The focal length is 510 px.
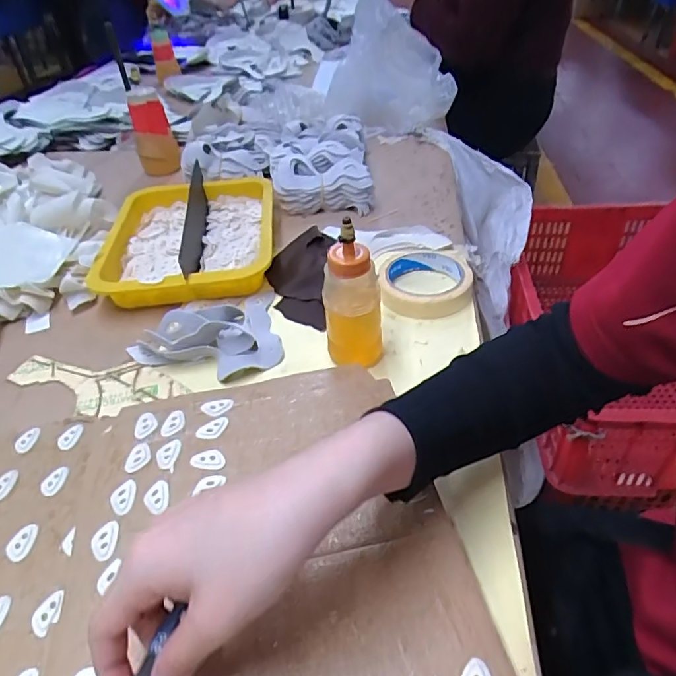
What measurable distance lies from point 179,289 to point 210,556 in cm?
35.5

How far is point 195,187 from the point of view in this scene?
0.720m

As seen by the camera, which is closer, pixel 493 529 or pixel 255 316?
pixel 493 529

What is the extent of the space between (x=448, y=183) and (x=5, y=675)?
73.2cm

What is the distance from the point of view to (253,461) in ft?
1.225

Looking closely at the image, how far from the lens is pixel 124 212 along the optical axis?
0.690 m

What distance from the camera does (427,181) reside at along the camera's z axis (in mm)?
762

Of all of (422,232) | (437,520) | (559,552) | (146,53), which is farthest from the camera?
(146,53)

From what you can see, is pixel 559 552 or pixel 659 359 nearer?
pixel 659 359

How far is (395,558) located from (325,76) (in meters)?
1.298

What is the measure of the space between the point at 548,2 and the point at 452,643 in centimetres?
137.6

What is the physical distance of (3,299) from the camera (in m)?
0.548

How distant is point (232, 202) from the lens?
0.695 meters

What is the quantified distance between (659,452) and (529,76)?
3.065 feet

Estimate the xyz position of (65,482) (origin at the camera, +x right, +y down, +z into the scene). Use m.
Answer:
(-0.204, 0.108, 0.384)

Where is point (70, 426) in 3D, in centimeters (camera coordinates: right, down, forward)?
(-22.5, 7.4, 43.2)

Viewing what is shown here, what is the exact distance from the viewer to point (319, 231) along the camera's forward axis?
0.635 m

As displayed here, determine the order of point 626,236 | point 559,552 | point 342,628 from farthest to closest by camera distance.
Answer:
point 626,236, point 559,552, point 342,628

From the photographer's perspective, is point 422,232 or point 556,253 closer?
point 422,232

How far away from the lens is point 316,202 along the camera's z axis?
2.286 feet

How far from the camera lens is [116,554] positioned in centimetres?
32.4

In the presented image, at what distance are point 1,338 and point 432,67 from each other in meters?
0.788

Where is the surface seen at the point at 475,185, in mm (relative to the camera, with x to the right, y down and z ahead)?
(245, -271, 913)
